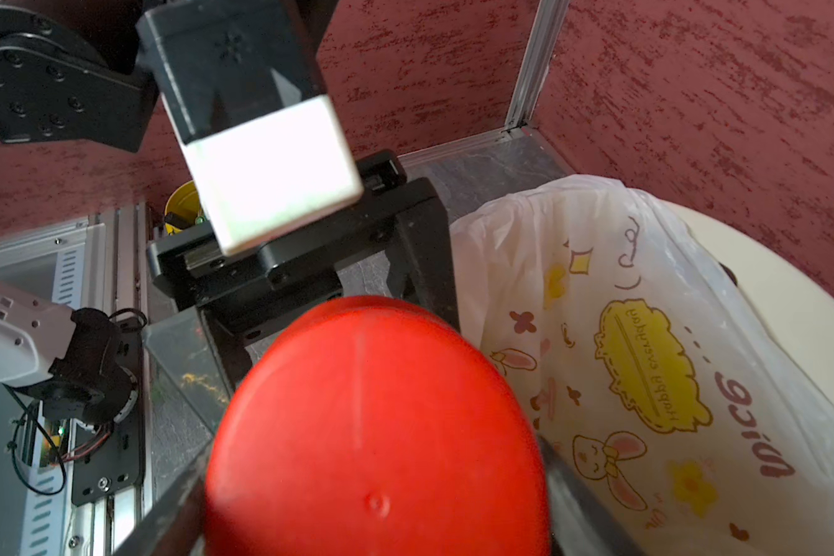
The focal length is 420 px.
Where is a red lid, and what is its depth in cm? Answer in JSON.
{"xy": [377, 478], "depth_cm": 7.3}
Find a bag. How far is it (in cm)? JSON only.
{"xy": [700, 433], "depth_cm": 31.5}
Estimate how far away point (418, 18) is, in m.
0.646
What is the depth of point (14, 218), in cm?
65.2
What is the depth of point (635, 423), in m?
0.354
